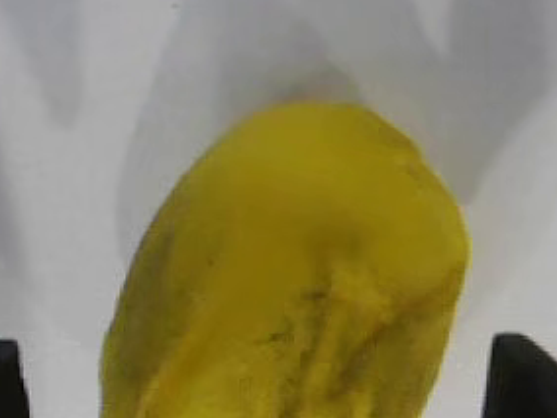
Determine whether the spot at (277, 381) is positioned at a distance of less than 20 centimetres from the camera. Yes or no?
yes
How far does the camera sit from the spot at (350, 324)? Give it in centimeters.
12.6
From this vantage point, how far off is the spot at (208, 30)? Give it in centimeters.
16.7
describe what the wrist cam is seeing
A blurry close-up of a wrinkled yellow object on a whitish surface with soft grey shadows, with dark gripper tips at the lower left and right edges.
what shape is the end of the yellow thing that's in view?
It's rounded, like a blunt oval.
please estimate depth for the spot near (281, 336)
Give it in centimeters.
12.5
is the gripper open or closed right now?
Open, jaws wide apart
